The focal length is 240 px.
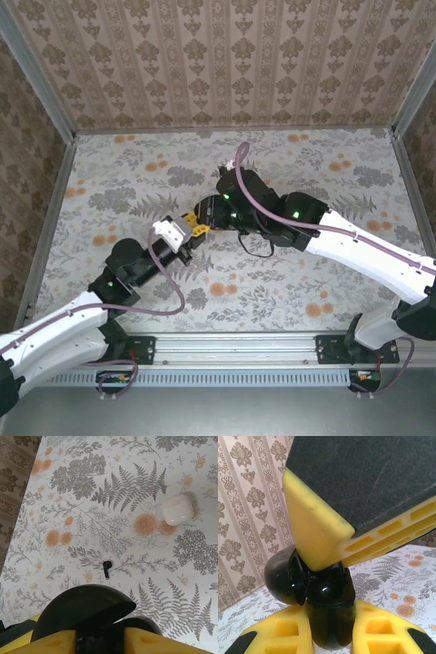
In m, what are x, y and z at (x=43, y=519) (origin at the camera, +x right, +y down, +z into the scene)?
(-0.154, -0.060, 0.562)

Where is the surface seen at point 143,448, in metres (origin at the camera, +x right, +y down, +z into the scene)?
(0.064, -0.184, 0.464)

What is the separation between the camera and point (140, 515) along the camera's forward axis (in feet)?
1.421

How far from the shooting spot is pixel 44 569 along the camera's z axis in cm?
52.1

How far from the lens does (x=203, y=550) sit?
36.3 cm

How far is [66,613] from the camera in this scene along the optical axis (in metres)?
0.092

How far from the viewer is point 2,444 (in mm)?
634

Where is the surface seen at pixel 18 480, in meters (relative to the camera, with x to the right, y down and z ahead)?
(-0.261, -0.186, 0.687)

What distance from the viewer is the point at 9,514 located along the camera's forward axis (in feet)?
2.226

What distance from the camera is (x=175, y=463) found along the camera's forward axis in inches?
16.57

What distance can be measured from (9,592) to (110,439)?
0.414 metres

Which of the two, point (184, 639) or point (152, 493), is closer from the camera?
point (184, 639)

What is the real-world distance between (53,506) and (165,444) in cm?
27.1

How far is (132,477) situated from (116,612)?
401 millimetres

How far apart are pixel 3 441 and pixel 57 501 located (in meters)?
0.254

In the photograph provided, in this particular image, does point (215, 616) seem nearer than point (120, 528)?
Yes

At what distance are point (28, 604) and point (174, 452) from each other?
0.421 meters

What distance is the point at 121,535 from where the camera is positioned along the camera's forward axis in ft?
1.450

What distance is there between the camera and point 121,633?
9.4 cm

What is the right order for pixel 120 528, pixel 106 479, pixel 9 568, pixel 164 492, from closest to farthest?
pixel 164 492
pixel 120 528
pixel 106 479
pixel 9 568

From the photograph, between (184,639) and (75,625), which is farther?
(184,639)

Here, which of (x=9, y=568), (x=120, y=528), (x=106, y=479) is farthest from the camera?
(x=9, y=568)

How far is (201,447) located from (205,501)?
9.6 cm
